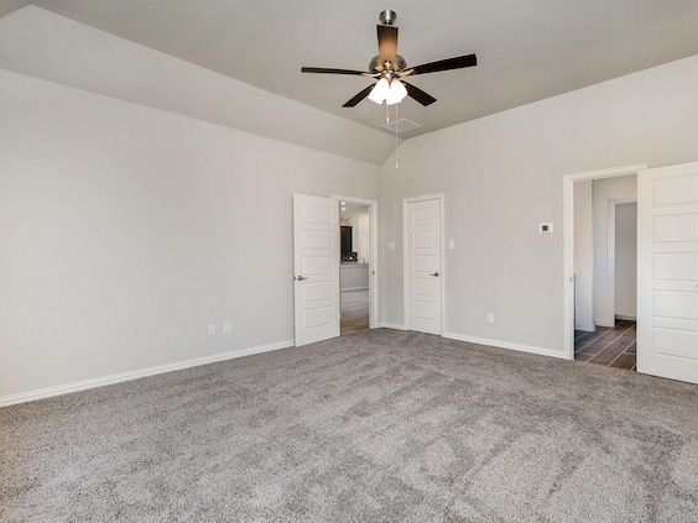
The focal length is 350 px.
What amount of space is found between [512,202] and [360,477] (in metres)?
3.86

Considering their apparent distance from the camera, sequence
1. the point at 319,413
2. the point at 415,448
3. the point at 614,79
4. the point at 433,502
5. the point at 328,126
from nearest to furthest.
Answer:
the point at 433,502 → the point at 415,448 → the point at 319,413 → the point at 614,79 → the point at 328,126

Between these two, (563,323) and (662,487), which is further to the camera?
(563,323)

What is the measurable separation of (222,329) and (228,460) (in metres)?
2.32

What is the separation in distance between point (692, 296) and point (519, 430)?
2394mm

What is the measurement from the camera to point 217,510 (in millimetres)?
1783

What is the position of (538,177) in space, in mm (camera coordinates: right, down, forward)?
(2408, -1060, 4254)

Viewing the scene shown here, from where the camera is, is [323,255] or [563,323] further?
[323,255]

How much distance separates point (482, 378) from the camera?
3.47 m

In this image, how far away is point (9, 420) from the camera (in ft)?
9.37

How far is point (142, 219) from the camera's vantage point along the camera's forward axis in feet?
12.5

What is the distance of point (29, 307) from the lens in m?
3.23

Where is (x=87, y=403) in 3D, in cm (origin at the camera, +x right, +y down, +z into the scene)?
(-228, 125, 314)

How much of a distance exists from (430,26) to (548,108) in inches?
88.7

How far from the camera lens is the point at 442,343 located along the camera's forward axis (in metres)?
4.90

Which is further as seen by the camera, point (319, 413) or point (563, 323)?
point (563, 323)

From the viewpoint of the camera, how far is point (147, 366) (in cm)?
382

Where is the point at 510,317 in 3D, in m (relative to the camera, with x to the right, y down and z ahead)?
(2.17, 0.75, 4.53)

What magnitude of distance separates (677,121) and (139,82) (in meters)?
5.32

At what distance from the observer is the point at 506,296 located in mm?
4572

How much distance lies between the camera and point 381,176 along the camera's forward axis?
617 centimetres

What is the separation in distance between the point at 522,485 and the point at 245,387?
2.50 meters

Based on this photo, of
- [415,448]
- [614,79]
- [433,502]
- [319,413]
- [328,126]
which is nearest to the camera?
[433,502]
